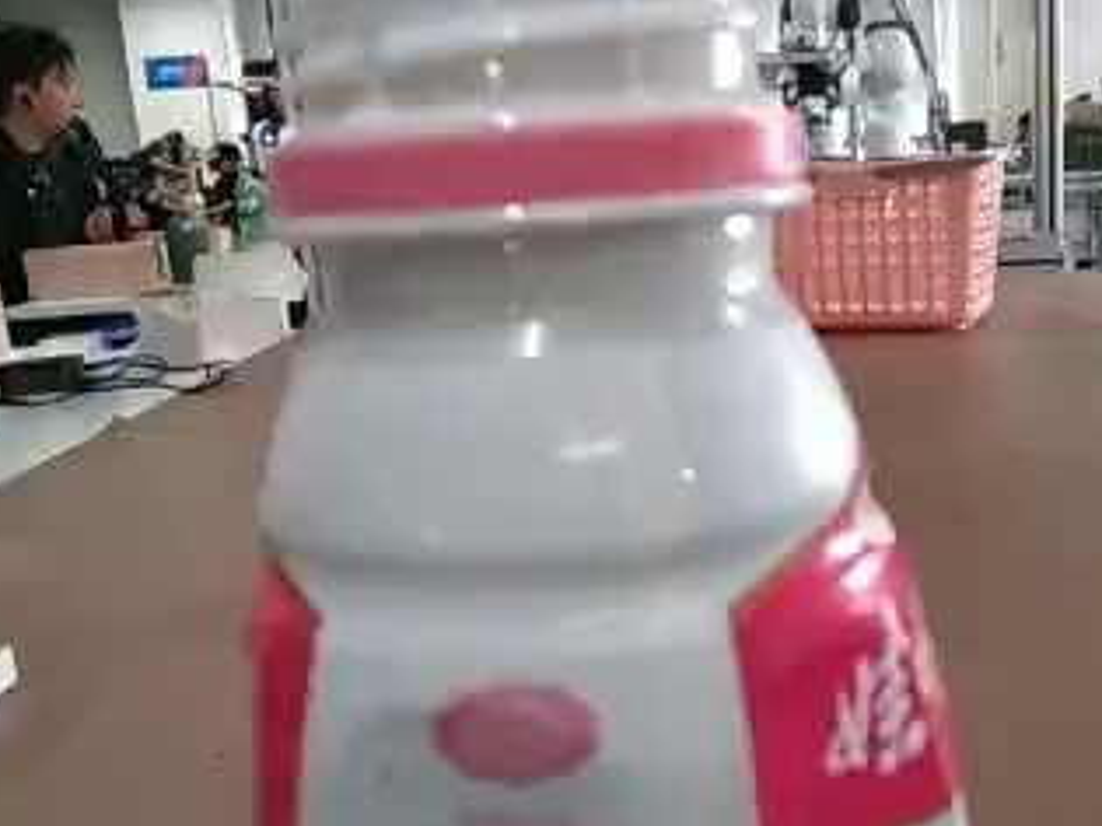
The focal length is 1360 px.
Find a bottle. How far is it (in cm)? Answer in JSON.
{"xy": [613, 712], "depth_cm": 9.5}
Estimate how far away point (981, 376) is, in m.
1.09
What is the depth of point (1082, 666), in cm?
48.3
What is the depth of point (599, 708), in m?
0.10
